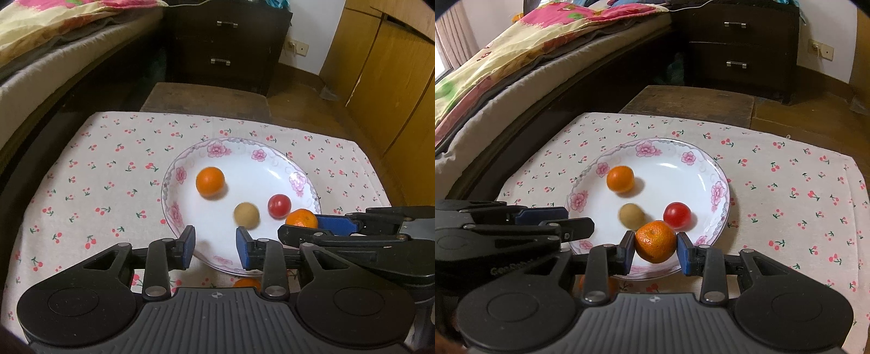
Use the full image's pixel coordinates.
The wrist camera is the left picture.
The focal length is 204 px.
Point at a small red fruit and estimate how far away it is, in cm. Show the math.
Position in the image: (279, 206)
Opposite edges: (279, 193), (279, 220)
Size in pixels = 220 - 193 = 27 px
Real size ≈ 3.0 cm
Distance = focal length · real size / size in pixels = 204 · 3.0 / 27 = 22.7 cm
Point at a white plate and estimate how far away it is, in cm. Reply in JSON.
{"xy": [239, 148], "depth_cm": 28.0}
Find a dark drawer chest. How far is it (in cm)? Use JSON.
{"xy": [226, 44], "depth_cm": 77.4}
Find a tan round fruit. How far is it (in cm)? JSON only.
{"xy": [246, 216], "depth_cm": 21.6}
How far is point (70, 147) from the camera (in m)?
0.261
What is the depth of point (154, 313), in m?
0.050
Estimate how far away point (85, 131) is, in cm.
29.2
